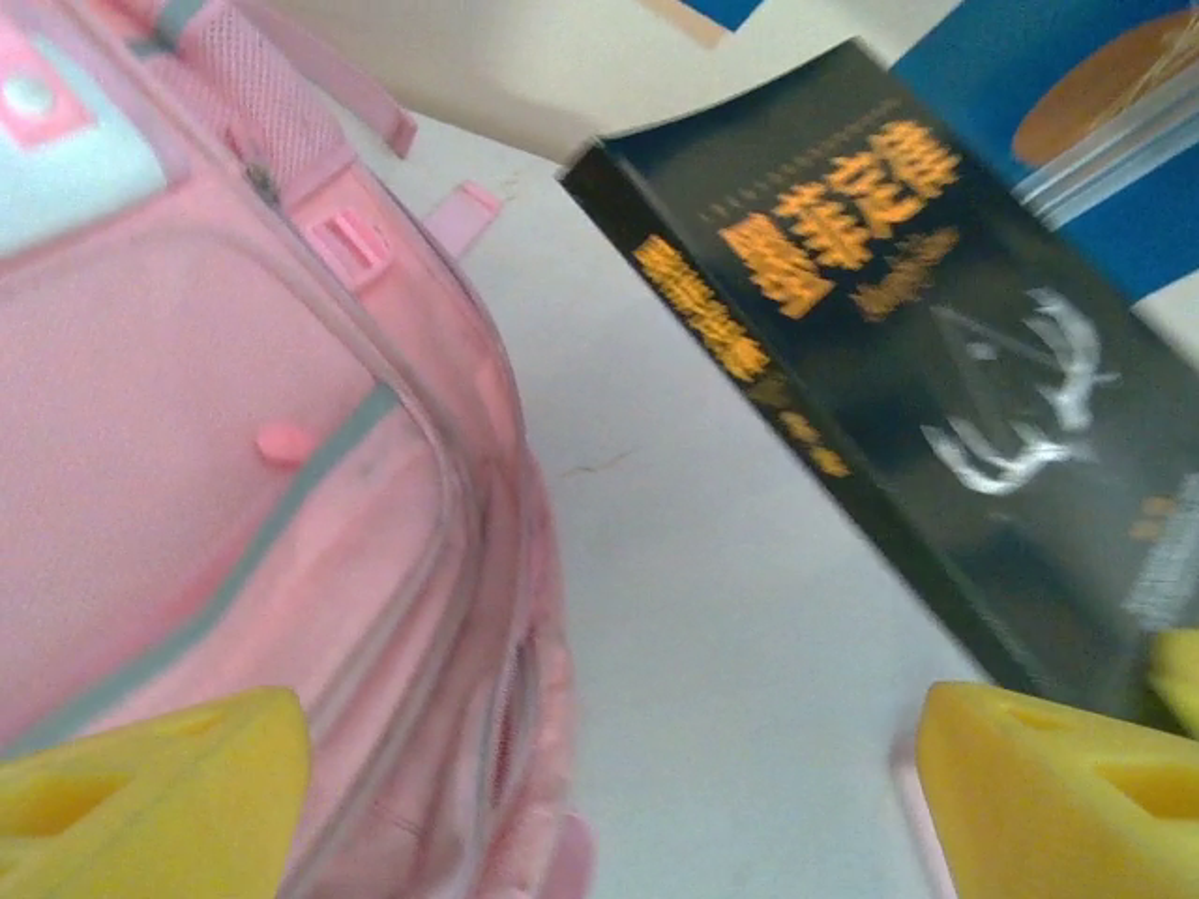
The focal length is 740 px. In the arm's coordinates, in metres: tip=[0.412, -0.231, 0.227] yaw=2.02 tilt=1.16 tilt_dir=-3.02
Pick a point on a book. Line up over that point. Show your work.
Book: pixel (933, 351)
Going straight down, the gripper lands at: (231, 845)
Gap right in the image ≈ 0.101 m
Gap up in the image ≈ 0.107 m
Image right, in the arm's axes = (cos(yaw), sin(yaw)) = (cos(2.02), sin(2.02)) = (-0.434, 0.901)
Image up, in the arm's axes = (-sin(yaw), cos(yaw)) = (-0.901, -0.434)
Move = gap right × image right + gap up × image up = 0.101 × (-0.434, 0.901) + 0.107 × (-0.901, -0.434) = (-0.140, 0.045) m
Target = tip + move = (0.412, -0.231) + (-0.140, 0.045) = (0.272, -0.186) m
Length of the move = √((-0.140)² + 0.045²) = 0.147 m
Lined up before moving (within 0.02 m)? 0.147 ≥ 0.02, so no
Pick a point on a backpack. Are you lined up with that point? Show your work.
Backpack: pixel (272, 482)
Going straight down, the gripper lands at: (231, 845)
Gap right in the image ≈ -0.028 m (as if seen from straight overhead; perspective puts the point's pixel right of the landing spot)
Gap up in the image ≈ 0.094 m
Image right, in the arm's axes = (cos(yaw), sin(yaw)) = (cos(2.02), sin(2.02)) = (-0.434, 0.901)
Image up, in the arm's axes = (-sin(yaw), cos(yaw)) = (-0.901, -0.434)
Move = gap right × image right + gap up × image up = -0.028 × (-0.434, 0.901) + 0.094 × (-0.901, -0.434) = (-0.073, -0.066) m
Target = tip + move = (0.412, -0.231) + (-0.073, -0.066) = (0.339, -0.297) m
Length of the move = √((-0.073)² + (-0.066)²) = 0.098 m
Lined up (within 0.02 m)? 0.098 ≥ 0.02, so no
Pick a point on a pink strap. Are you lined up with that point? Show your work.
Pink strap: pixel (310, 55)
Going straight down, the gripper lands at: (231, 845)
Gap right in the image ≈ -0.063 m (as if seen from straight overhead; perspective puts the point's pixel right of the landing spot)
Gap up in the image ≈ 0.356 m
Image right, in the arm's axes = (cos(yaw), sin(yaw)) = (cos(2.02), sin(2.02)) = (-0.434, 0.901)
Image up, in the arm's axes = (-sin(yaw), cos(yaw)) = (-0.901, -0.434)
Move = gap right × image right + gap up × image up = -0.063 × (-0.434, 0.901) + 0.356 × (-0.901, -0.434) = (-0.293, -0.211) m
Target = tip + move = (0.412, -0.231) + (-0.293, -0.211) = (0.119, -0.442) m
Length of the move = √((-0.293)² + (-0.211)²) = 0.361 m
Lined up (within 0.02 m)? 0.361 ≥ 0.02, so no
